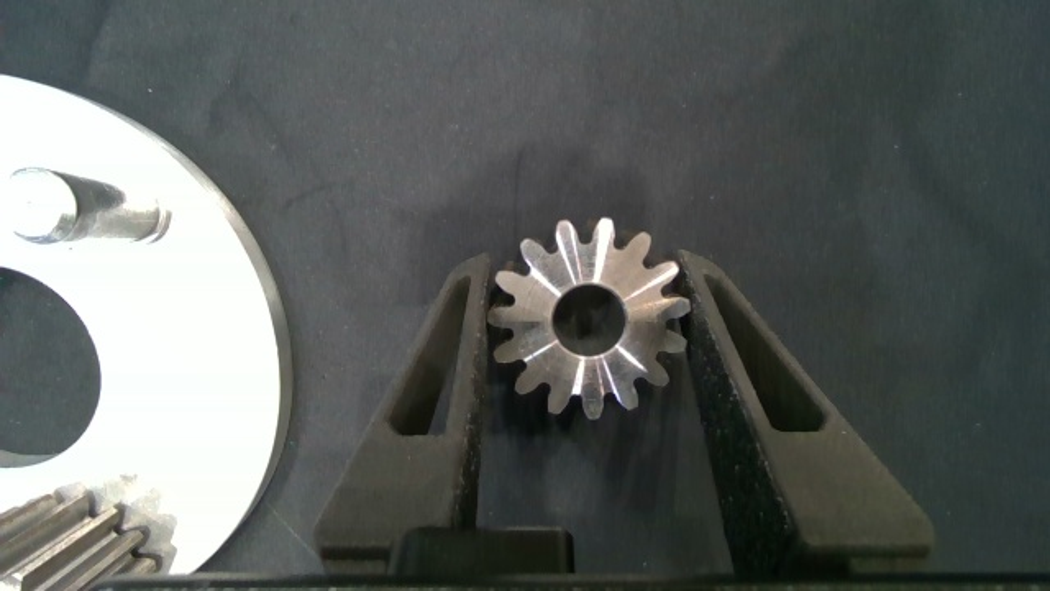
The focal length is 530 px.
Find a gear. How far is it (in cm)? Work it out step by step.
Position in the image: (611, 330)
Edges: (576, 395), (605, 218)
Span in the image = √((605 − 576)² + (395 − 218)²) = 179 px
Actual span ≈ 3.9 cm
Depth = focal length × actual span ÷ span in the image = 530 × 3.9 ÷ 179 = 11.5 cm
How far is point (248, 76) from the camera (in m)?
0.128
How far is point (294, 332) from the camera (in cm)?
13.6
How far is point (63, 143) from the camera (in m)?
0.123
